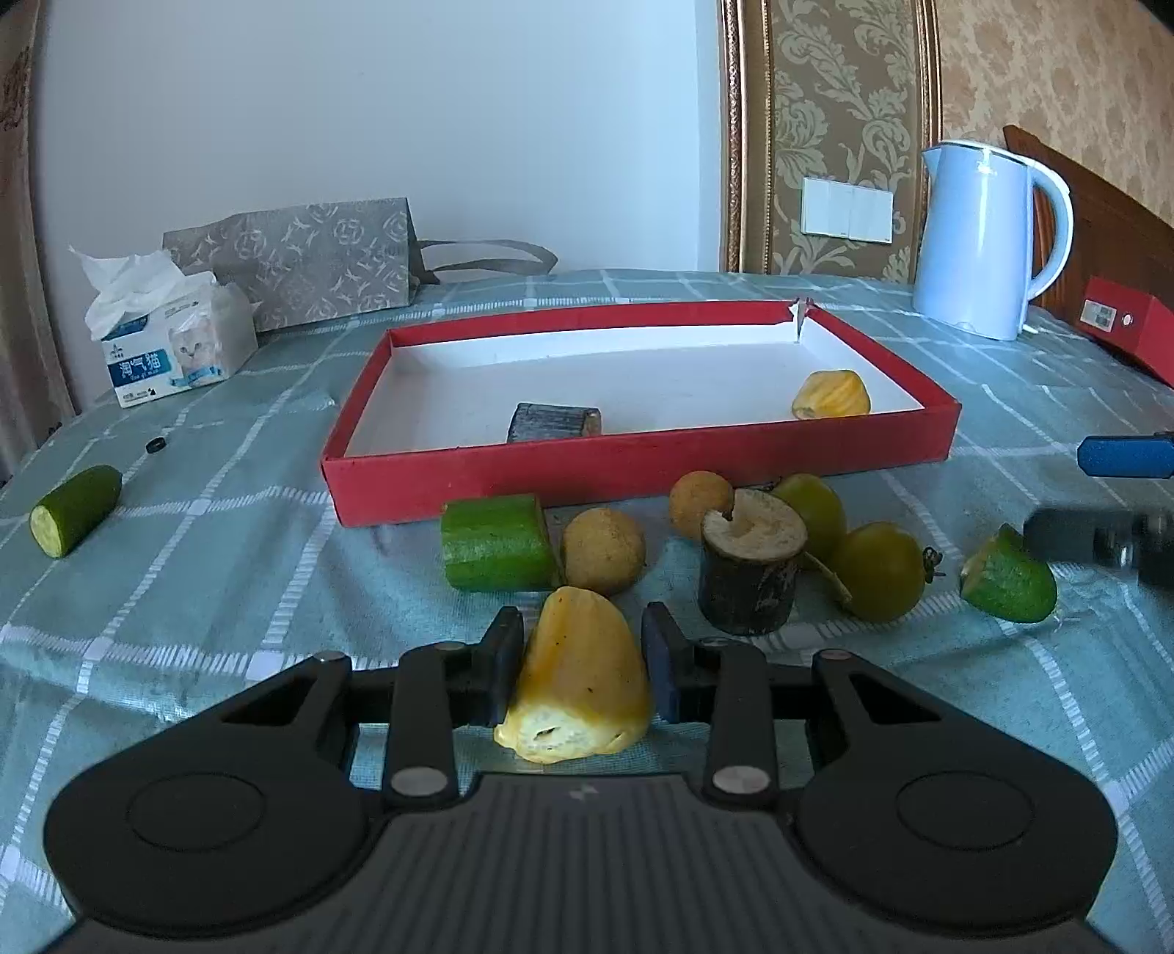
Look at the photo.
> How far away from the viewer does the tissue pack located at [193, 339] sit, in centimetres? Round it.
37
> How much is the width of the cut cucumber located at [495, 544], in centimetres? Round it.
3
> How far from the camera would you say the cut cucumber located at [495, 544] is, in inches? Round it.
7
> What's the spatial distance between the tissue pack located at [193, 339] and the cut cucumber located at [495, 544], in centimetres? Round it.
39
